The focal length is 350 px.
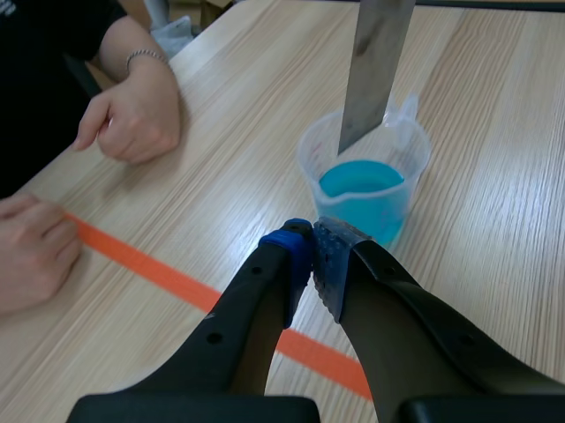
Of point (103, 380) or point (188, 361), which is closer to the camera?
point (188, 361)

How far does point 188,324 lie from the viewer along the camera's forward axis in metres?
0.282

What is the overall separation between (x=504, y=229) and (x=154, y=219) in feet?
1.064

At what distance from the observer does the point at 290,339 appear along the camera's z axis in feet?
0.856

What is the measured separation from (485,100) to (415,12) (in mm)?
225

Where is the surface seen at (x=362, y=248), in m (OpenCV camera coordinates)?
(0.020, 0.008, 0.091)

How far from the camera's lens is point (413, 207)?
1.027ft

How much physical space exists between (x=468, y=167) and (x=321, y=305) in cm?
19.5

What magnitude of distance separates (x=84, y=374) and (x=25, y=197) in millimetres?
170

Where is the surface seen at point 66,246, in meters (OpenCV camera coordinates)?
(-0.206, 0.026, 0.325)

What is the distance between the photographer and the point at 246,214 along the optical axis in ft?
1.120

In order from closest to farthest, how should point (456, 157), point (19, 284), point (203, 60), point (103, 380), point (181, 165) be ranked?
1. point (103, 380)
2. point (19, 284)
3. point (456, 157)
4. point (181, 165)
5. point (203, 60)

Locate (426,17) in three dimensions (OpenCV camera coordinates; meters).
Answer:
(0.207, -0.296, 0.502)

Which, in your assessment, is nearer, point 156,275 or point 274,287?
point 274,287

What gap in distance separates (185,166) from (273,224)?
0.140 meters

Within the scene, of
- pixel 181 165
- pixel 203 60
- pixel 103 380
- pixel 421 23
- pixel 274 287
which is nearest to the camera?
pixel 274 287

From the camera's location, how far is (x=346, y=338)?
0.254 meters

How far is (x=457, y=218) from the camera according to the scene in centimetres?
29.9

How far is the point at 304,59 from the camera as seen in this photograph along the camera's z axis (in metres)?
0.490

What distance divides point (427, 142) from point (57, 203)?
0.398 meters

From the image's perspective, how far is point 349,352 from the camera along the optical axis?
0.248 m

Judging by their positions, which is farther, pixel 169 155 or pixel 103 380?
pixel 169 155

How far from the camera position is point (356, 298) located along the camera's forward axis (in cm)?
9.2
